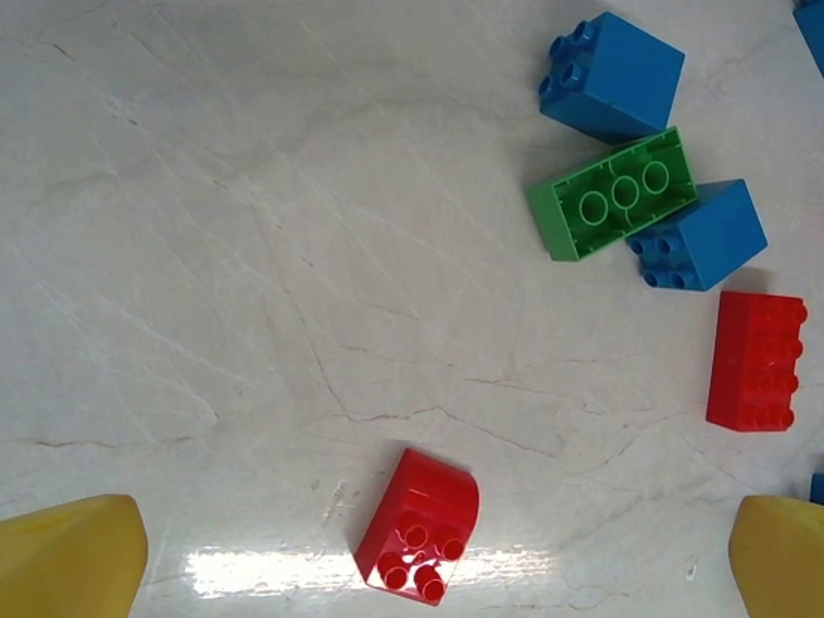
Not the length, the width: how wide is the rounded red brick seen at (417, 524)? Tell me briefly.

Around 0.037m, I'd say.

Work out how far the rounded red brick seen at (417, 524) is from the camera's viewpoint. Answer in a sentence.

The rounded red brick seen at (417, 524) sits about 0.209m away.

